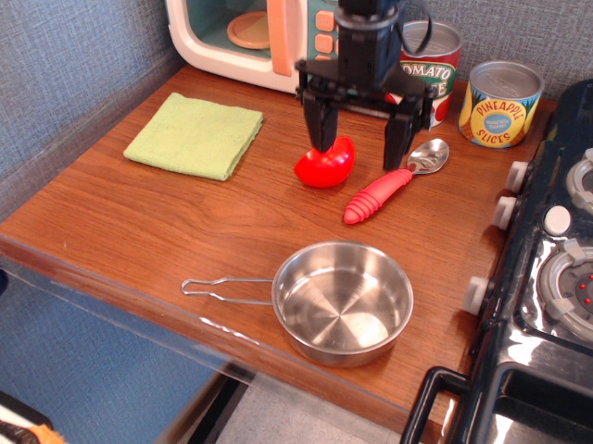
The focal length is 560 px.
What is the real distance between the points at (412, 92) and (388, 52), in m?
0.032
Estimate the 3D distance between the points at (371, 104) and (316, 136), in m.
0.051
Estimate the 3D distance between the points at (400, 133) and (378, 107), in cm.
2.4
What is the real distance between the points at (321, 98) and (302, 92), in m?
0.020
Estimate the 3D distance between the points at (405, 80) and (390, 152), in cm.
5.0
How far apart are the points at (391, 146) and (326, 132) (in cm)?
5.7
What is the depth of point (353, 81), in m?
0.375
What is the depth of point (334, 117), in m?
0.429
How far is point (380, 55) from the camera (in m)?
0.355
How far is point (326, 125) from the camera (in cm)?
42.0
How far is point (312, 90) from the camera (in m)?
0.398
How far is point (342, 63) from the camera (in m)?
0.369
